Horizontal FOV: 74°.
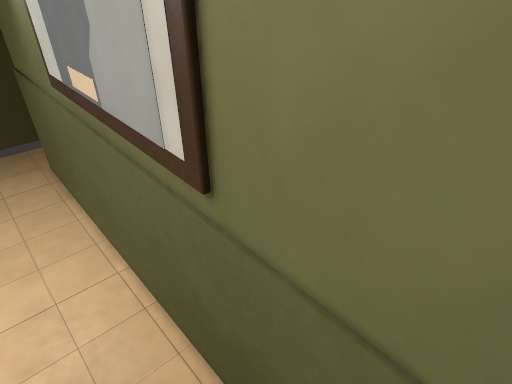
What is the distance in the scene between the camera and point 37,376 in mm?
1452

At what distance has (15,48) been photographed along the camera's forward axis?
7.392 feet

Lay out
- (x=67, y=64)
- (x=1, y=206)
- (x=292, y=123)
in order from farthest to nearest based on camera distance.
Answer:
(x=1, y=206), (x=67, y=64), (x=292, y=123)

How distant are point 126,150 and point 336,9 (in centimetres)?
106.2

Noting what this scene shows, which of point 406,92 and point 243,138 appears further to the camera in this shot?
point 243,138

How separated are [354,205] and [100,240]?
2.02 meters

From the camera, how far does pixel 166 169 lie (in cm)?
109.3

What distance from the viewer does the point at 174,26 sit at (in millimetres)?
705

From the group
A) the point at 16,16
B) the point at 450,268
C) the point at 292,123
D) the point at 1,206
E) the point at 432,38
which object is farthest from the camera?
the point at 1,206

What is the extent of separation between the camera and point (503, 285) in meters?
0.42

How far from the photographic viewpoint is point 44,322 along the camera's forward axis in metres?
1.68

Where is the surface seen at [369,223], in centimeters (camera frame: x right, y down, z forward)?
(18.3, 5.1, 54.8)

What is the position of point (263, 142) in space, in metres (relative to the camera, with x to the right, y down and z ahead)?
(0.015, -0.098, 0.674)

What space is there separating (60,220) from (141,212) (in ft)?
4.28

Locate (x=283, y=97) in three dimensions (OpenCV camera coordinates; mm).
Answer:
(48, -164, 588)

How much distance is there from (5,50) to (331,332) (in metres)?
3.65

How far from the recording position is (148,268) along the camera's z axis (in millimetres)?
1666

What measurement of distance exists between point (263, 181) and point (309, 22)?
1.069 ft

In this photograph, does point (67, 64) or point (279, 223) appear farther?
point (67, 64)

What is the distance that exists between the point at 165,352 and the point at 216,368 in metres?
0.27

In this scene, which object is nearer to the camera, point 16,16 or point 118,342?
point 118,342

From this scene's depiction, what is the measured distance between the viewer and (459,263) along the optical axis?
0.46 m

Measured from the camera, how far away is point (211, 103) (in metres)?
0.76
